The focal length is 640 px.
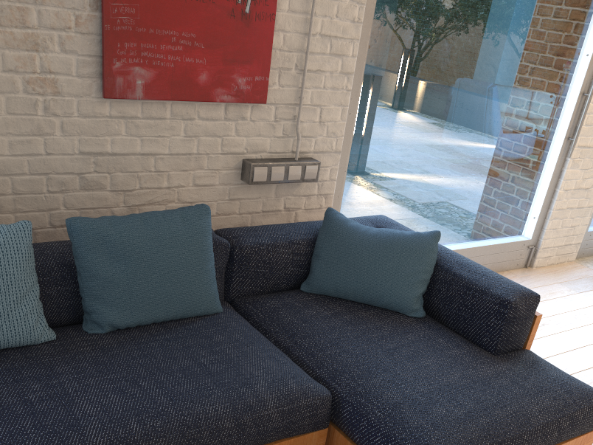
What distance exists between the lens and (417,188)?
400 cm

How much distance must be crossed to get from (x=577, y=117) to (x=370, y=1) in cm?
201

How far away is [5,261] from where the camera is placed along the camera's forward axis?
2047 mm

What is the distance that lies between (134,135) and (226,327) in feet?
3.02

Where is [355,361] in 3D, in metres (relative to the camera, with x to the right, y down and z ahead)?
(0.22, 0.51, 2.32)

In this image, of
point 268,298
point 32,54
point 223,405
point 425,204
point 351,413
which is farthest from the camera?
point 425,204

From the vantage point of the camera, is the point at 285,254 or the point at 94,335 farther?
the point at 285,254

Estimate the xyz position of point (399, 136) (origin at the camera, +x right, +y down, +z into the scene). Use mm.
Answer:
(575, -468, 3766)

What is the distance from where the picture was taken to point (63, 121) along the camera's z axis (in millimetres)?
2604

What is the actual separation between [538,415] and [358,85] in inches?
74.3

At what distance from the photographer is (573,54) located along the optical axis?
172 inches

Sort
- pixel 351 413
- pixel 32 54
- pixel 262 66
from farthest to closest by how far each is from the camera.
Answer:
1. pixel 262 66
2. pixel 32 54
3. pixel 351 413

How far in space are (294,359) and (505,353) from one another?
3.00 feet

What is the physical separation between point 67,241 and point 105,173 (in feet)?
1.44

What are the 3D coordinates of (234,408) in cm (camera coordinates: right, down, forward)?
(-20, 58, 197)

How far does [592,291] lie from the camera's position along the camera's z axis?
4567 mm

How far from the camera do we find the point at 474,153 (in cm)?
418

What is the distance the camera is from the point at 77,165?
2.69 m

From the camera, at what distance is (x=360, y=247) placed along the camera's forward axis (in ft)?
9.28

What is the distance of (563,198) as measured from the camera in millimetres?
4743

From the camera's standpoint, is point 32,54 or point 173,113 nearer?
point 32,54

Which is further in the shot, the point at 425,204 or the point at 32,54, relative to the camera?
the point at 425,204

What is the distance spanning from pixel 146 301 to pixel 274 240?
72 cm
